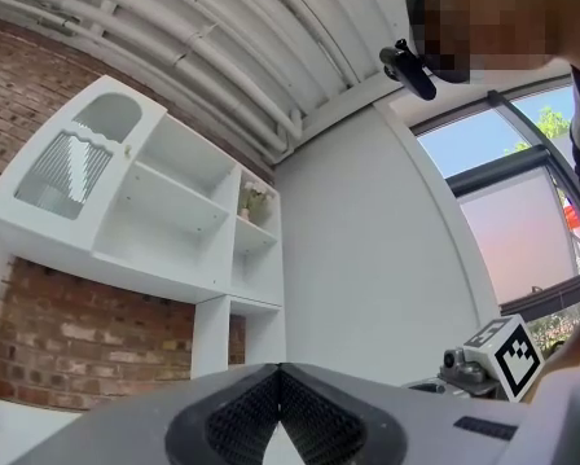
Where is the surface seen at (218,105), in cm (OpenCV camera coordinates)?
(-51.9, -96.7, 131.4)

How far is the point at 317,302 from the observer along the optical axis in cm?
109.7

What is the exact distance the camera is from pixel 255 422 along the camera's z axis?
0.07m

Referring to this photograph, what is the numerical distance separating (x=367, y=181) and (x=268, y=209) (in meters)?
0.67

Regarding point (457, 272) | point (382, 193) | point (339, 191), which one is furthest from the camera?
point (339, 191)

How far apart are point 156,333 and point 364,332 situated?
959 mm

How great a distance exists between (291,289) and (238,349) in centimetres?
51.8

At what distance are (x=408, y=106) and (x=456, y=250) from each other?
4.508 feet

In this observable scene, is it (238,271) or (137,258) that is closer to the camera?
(137,258)

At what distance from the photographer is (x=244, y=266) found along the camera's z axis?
1.07m

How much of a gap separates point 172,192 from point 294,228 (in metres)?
0.95

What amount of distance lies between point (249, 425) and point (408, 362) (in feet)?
3.17

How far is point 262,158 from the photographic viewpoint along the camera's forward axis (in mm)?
1873

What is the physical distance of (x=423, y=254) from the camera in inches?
34.03

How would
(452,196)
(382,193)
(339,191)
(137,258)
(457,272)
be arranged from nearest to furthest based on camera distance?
(137,258) < (457,272) < (452,196) < (382,193) < (339,191)

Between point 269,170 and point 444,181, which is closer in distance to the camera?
point 444,181

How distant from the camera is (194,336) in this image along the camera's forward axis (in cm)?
65.4

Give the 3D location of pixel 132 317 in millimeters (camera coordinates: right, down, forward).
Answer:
(-604, 311, 570)

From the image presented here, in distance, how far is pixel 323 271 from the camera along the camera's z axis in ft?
3.84

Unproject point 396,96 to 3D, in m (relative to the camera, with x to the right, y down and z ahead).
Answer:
(0.890, -1.161, 1.407)

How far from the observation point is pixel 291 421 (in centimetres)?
7.5

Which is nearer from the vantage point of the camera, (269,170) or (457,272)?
(457,272)

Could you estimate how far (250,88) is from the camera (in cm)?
120.2
